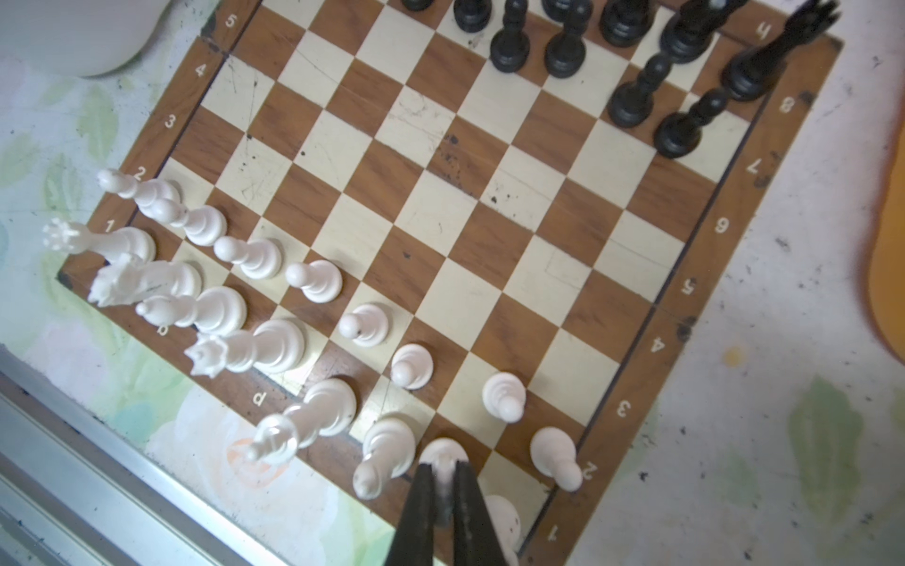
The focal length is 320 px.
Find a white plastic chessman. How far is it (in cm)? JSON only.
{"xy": [388, 446], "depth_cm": 11.3}
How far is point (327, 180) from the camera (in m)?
0.13
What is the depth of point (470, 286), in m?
0.13
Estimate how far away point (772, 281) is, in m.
0.13
